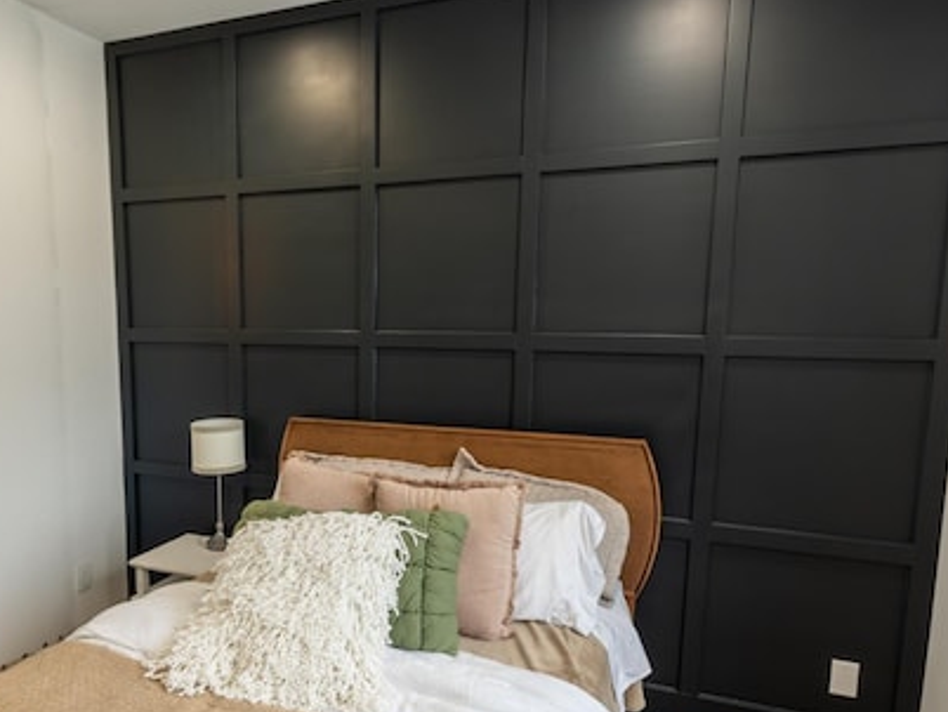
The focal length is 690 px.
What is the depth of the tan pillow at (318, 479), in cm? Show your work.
Edge pixels: (277, 478), (373, 492)
Physical size ≈ 31.2 cm
Size in the image = √((373 − 277)² + (492 − 478)²) = 97 px
Distance from the camera = focal length × physical size ÷ size in the image = 690 × 31.2 ÷ 97 = 221.9 cm
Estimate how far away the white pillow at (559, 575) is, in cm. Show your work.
Edge pixels: (559, 500), (559, 625)
Physical size ≈ 37.2 cm
Size in the image = 625 − 500 = 125 px
Distance from the camera = focal length × physical size ÷ size in the image = 690 × 37.2 ÷ 125 = 205.3 cm
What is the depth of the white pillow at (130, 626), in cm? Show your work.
Edge pixels: (69, 639), (202, 581)
Physical size ≈ 40.0 cm
Size in the image = √((202 − 69)² + (639 − 581)²) = 145 px
Distance from the camera = focal length × physical size ÷ size in the image = 690 × 40.0 ÷ 145 = 190.3 cm
